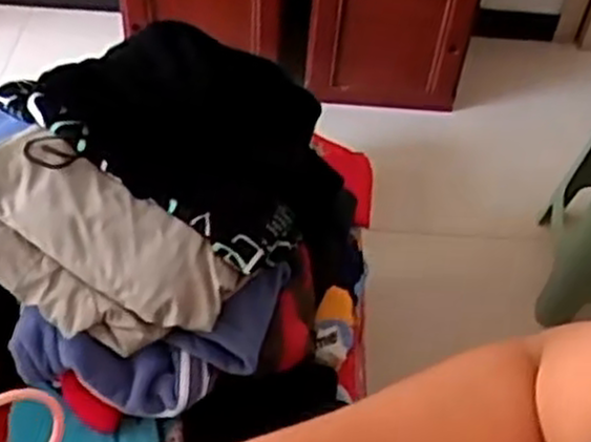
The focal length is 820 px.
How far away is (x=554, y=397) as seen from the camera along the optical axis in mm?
421

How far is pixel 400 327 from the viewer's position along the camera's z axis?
1.850 meters

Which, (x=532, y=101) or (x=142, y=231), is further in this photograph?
(x=532, y=101)

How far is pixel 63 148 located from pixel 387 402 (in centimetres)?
60.3

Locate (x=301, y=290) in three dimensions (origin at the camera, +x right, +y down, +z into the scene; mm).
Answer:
(8, 88, 1049)

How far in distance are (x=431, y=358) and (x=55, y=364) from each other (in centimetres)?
115.3

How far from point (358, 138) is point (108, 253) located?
134.1 centimetres

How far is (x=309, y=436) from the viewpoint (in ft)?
1.406

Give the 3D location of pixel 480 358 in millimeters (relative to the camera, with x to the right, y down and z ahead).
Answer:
(102, 76, 459)

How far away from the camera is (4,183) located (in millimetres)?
900

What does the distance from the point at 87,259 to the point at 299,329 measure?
0.295 m

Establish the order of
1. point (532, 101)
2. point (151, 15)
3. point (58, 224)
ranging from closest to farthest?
1. point (58, 224)
2. point (151, 15)
3. point (532, 101)

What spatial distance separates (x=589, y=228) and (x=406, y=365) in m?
0.575

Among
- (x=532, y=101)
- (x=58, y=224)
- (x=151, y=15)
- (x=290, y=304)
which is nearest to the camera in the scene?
(x=58, y=224)

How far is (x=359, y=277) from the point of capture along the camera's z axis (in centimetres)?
115.4

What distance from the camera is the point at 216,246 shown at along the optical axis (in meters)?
0.902

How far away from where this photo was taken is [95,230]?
888mm

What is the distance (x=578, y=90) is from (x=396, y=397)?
1.834 m

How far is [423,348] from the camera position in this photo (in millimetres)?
1875

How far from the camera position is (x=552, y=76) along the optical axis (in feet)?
6.702

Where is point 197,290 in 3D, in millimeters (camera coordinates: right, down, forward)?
(-106, 75, 892)

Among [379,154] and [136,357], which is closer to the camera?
[136,357]

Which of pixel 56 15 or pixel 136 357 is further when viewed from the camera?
pixel 56 15
